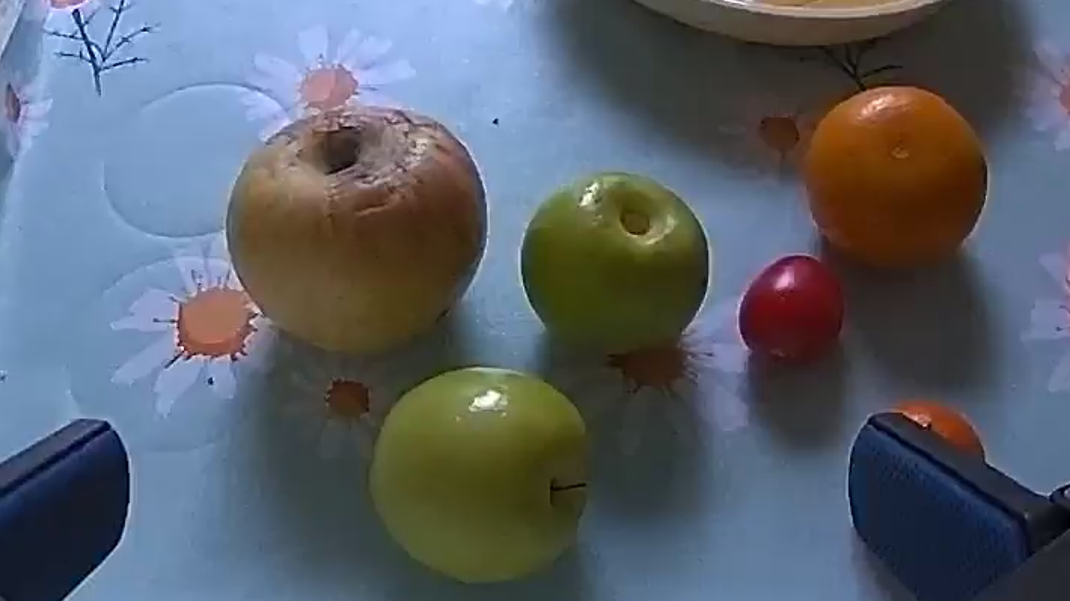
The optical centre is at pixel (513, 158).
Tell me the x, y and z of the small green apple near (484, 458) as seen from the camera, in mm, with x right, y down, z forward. (-1, 68, 263)
